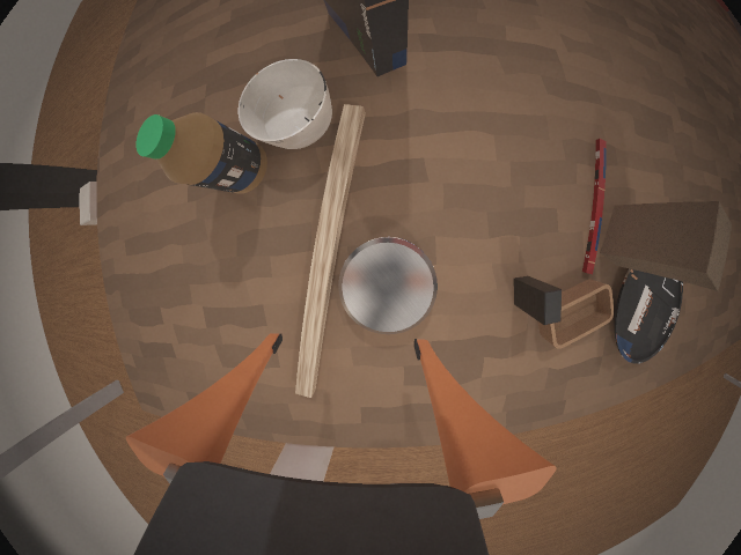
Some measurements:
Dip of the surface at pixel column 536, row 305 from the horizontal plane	90 deg
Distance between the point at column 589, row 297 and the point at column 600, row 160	155 millimetres
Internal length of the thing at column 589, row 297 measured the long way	77 millimetres
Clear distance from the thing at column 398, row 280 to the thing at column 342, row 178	12 millimetres
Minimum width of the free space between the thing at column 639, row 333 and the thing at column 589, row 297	21 millimetres
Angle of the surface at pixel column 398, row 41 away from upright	0 deg
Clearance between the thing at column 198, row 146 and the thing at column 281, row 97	7 millimetres
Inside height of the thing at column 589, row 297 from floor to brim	27 millimetres
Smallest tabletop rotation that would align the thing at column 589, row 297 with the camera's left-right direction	21 deg
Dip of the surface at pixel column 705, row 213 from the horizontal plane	90 deg
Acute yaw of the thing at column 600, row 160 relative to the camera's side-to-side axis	81 deg
